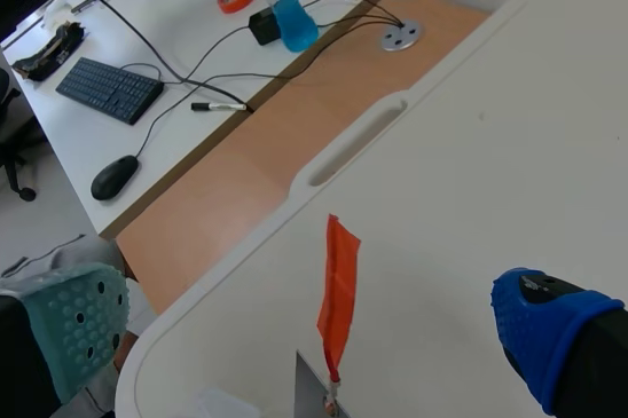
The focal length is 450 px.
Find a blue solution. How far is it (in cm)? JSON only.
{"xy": [297, 28], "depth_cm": 80.8}
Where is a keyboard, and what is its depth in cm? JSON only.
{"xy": [117, 92], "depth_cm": 98.1}
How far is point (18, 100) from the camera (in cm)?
247.0
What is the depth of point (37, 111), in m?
1.130
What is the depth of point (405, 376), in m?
0.260
